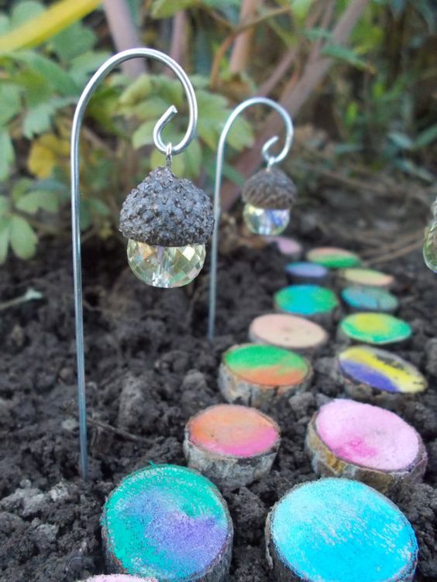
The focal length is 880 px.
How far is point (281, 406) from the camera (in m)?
0.241
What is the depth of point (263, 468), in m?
0.214
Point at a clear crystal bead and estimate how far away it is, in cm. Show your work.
Location: (165, 263)
Endpoints: (128, 261), (202, 265)
Size in pixels = sqrt((202 - 128)^2 + (265 - 261)^2) = 74 px
Real size ≈ 1.7 cm
Depth = focal length * real size / size in pixels = 880 * 1.7 / 74 = 20.2 cm
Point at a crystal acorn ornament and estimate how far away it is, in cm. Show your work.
Location: (166, 228)
Endpoints: (166, 166), (166, 285)
Size in pixels = 285 - 166 = 119 px
Real size ≈ 2.6 cm
Depth = focal length * real size / size in pixels = 880 * 2.6 / 119 = 19.2 cm
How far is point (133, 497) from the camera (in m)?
0.200
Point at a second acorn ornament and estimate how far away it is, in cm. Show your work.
Location: (268, 201)
Endpoints: (263, 234), (273, 168)
Size in pixels = sqrt((273 - 263)^2 + (234 - 168)^2) = 67 px
Real size ≈ 1.9 cm
Depth = focal length * real size / size in pixels = 880 * 1.9 / 67 = 25.0 cm
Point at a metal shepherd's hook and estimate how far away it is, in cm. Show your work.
Location: (77, 200)
Endpoints: (83, 475), (145, 48)
Size in pixels = sqrt((145 - 83)^2 + (475 - 48)^2) = 431 px
Real size ≈ 9.2 cm
Depth = focal length * real size / size in pixels = 880 * 9.2 / 431 = 18.8 cm
